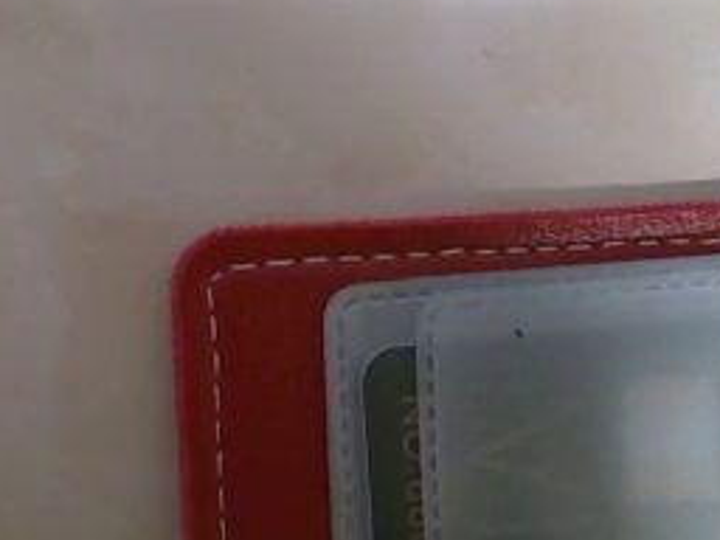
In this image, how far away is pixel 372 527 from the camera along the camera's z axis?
9.8 centimetres

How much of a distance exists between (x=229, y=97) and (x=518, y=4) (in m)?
0.027

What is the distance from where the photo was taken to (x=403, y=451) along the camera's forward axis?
0.098m

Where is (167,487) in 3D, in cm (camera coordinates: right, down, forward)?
(-1.7, 1.9, 9.7)

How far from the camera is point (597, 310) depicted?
10.4 cm

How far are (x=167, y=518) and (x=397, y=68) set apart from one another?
0.044 meters

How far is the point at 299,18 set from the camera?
95mm

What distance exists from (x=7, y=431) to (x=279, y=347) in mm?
25

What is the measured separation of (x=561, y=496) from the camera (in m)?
0.103

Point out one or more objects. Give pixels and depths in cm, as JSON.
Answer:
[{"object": "card holder", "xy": [243, 479], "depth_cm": 9.6}]

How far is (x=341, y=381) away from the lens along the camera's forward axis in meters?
0.096

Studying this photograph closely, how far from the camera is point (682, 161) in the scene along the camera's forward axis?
105 mm

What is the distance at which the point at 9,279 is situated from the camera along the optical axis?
0.091 meters

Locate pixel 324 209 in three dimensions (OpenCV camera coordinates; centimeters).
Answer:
(-0.3, -0.5, 9.7)
